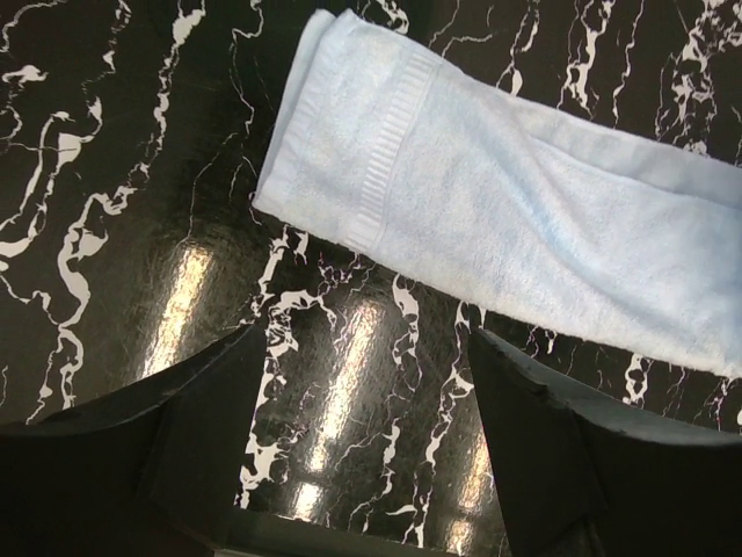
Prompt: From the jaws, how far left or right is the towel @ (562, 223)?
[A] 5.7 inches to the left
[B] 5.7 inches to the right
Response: B

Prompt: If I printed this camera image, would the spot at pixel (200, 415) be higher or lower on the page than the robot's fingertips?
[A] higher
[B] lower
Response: B

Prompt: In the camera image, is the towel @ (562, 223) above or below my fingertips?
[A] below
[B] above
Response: B

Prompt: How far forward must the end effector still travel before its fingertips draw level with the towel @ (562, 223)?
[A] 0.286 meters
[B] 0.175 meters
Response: B

